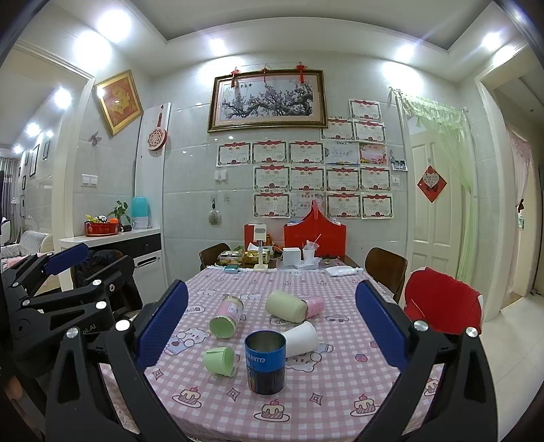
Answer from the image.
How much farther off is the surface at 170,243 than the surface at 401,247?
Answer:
The surface at 170,243 is farther from the camera than the surface at 401,247 by 0.23 metres.
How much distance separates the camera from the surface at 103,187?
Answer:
The estimated depth of the surface at 103,187 from the camera is 1.30 metres.
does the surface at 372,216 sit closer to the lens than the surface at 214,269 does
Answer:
Nope
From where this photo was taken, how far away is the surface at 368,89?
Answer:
The camera depth at the surface at 368,89 is 1.43 metres.
